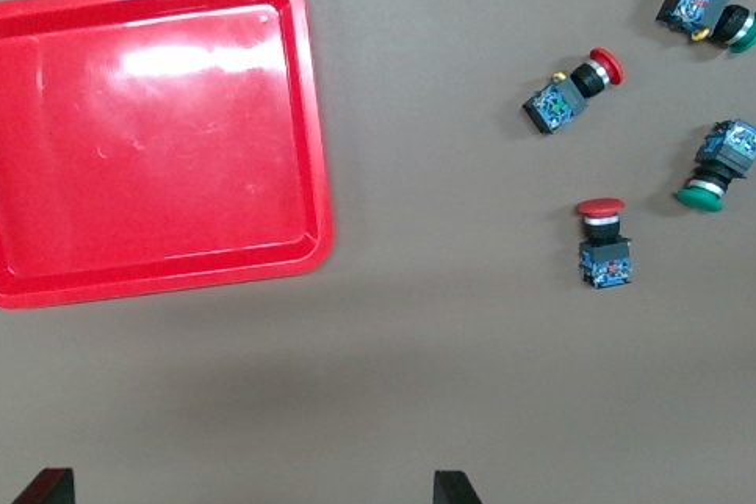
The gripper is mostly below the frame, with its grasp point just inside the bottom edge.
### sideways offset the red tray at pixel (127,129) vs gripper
14.2 cm to the left

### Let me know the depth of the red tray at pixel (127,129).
approx. 55.2 cm

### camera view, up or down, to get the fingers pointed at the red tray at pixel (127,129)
up

